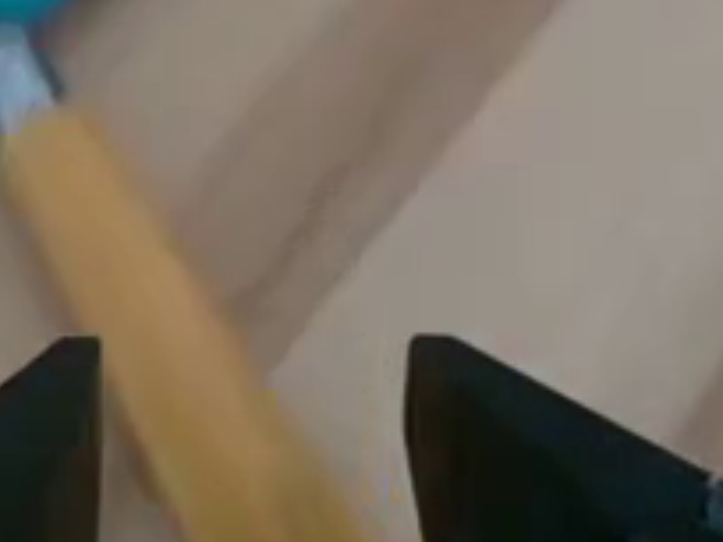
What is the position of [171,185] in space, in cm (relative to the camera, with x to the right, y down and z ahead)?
(-2.4, -1.1, 14.1)

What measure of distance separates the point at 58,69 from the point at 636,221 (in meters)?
0.075

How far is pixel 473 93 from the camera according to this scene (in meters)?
0.152

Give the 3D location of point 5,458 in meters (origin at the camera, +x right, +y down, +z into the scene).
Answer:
(-0.024, 0.013, 0.076)

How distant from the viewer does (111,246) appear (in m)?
0.129

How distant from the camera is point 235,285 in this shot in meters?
0.139

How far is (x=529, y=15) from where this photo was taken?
0.157 m

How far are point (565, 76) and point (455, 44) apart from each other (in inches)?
0.57

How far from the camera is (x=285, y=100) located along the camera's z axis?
0.484 feet

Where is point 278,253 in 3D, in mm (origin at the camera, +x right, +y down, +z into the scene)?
(-11, -2, 141)

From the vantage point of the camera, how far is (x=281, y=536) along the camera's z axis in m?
0.124

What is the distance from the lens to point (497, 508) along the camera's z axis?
0.089 meters

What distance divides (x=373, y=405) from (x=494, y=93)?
0.145 feet

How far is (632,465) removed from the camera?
0.083 m

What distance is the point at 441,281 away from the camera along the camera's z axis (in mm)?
143

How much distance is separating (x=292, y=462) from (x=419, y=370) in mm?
27
